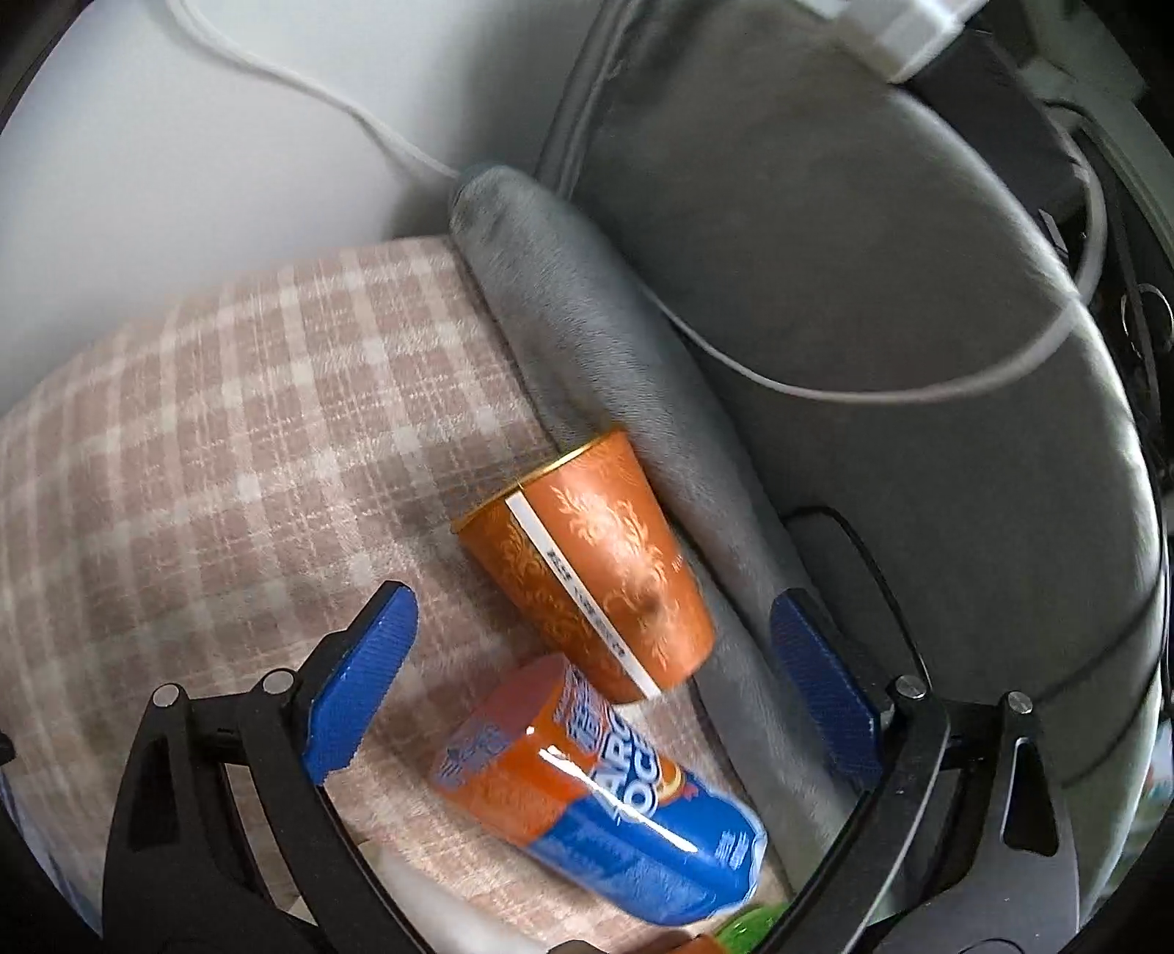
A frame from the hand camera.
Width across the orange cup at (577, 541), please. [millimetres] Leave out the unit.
52

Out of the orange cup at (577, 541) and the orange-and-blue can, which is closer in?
orange-and-blue can

